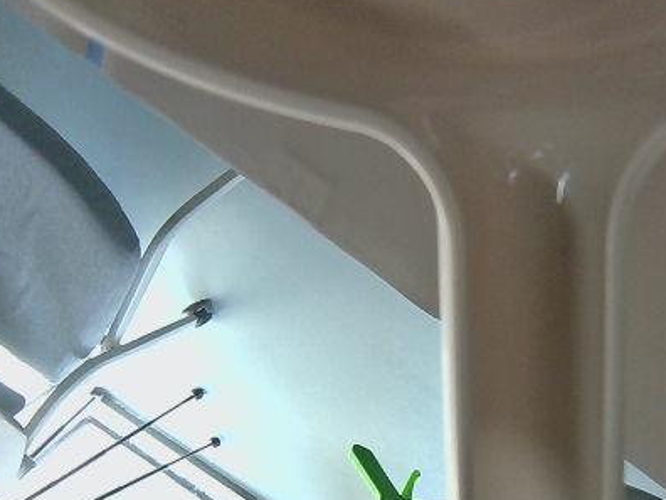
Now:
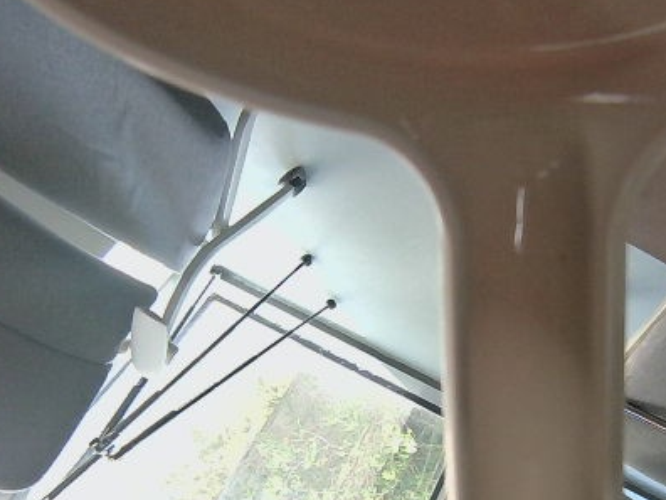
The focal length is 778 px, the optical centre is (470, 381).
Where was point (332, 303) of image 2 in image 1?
[216, 441]
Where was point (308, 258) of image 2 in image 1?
[199, 392]
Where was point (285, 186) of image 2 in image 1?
[188, 315]
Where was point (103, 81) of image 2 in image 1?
[17, 179]
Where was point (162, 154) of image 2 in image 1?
[63, 259]
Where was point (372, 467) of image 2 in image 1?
out of view
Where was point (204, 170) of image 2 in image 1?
[105, 282]
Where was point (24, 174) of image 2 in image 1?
out of view
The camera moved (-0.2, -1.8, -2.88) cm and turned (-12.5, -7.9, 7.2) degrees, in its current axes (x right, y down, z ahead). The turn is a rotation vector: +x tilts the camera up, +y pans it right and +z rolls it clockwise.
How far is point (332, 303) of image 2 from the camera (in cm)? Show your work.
In image 1: (216, 441)
Lens distortion: small
Corrected for the turn = (216, 441) rotated by (12.5, 7.9, -7.2) degrees = (328, 295)
Parallax in y = 295 - 303 = -8 px, too small to triangulate
Depth by eye ≈ 198.6 cm
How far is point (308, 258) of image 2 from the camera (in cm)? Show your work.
In image 1: (199, 392)
Lens distortion: small
Corrected for the turn = (199, 392) rotated by (12.5, 7.9, -7.2) degrees = (304, 250)
Parallax in y = 250 - 258 = -8 px, too small to triangulate
Depth by eye ≈ 188.2 cm
